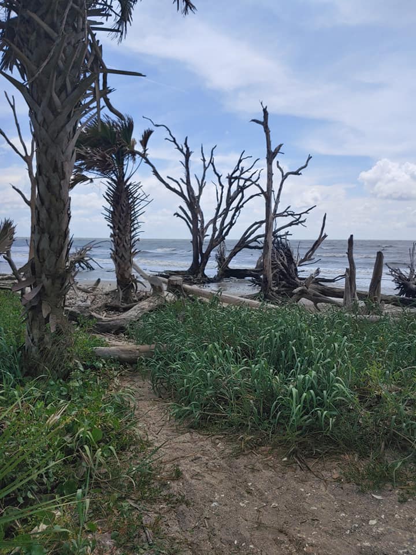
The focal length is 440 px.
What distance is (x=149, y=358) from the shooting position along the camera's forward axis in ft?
16.4

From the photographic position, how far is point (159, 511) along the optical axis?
2.59m

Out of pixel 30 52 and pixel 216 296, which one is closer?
pixel 30 52

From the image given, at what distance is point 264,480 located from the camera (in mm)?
2998

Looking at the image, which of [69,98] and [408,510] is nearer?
[408,510]

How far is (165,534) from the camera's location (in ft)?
7.97

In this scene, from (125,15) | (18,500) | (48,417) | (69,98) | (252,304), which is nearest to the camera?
(18,500)

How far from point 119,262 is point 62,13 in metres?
6.44

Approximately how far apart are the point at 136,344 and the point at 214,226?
11.8 meters

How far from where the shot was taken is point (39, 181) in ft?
13.1

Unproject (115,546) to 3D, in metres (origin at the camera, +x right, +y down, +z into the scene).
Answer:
(-0.48, 1.40, 2.30)

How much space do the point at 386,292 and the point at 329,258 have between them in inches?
920

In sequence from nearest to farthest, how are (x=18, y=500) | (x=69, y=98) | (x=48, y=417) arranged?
(x=18, y=500) → (x=48, y=417) → (x=69, y=98)

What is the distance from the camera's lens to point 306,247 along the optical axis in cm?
5272

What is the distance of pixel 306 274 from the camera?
21969 millimetres

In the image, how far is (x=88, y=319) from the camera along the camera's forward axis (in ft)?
22.9

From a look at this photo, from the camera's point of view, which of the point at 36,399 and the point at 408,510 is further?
the point at 36,399

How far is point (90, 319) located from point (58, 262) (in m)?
3.36

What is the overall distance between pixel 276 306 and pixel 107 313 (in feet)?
13.1

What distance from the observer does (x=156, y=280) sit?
792 centimetres

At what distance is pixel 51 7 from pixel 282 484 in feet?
13.7

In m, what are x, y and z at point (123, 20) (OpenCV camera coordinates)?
(-1.11, -3.38, 5.84)

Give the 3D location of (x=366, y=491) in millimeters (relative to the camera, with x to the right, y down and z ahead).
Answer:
(1024, 1383, 2861)
